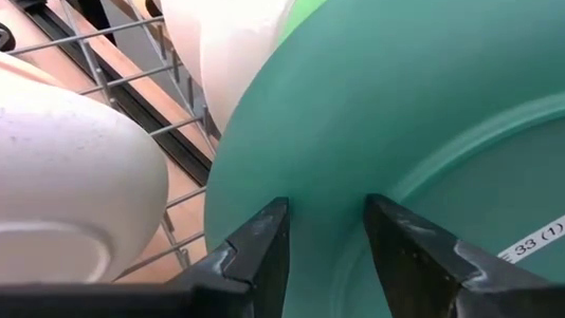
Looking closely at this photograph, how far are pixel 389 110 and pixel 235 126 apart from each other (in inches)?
1.90

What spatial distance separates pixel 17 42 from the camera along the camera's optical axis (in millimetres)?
361

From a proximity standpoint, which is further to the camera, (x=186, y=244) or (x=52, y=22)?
(x=52, y=22)

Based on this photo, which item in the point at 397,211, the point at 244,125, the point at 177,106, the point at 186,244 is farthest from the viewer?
the point at 177,106

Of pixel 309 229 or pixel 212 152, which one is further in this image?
pixel 212 152

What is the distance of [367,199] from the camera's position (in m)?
0.106

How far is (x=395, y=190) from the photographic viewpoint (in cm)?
10.6

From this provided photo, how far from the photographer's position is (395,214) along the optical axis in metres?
0.087

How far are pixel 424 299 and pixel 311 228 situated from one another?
5.0 cm

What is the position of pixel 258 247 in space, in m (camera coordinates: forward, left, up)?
(0.071, 0.005, -0.018)

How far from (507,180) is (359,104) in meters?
0.054

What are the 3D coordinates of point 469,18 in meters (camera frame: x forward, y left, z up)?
(0.089, -0.050, 0.038)

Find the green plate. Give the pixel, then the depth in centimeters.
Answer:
(454, 149), 10.0 centimeters

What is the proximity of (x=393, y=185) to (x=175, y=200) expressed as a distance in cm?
23.3

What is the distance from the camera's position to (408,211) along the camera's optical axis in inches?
3.51

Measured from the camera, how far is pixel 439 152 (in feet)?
0.331

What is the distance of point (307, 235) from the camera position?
11.5 centimetres

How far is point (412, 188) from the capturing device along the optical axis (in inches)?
4.08
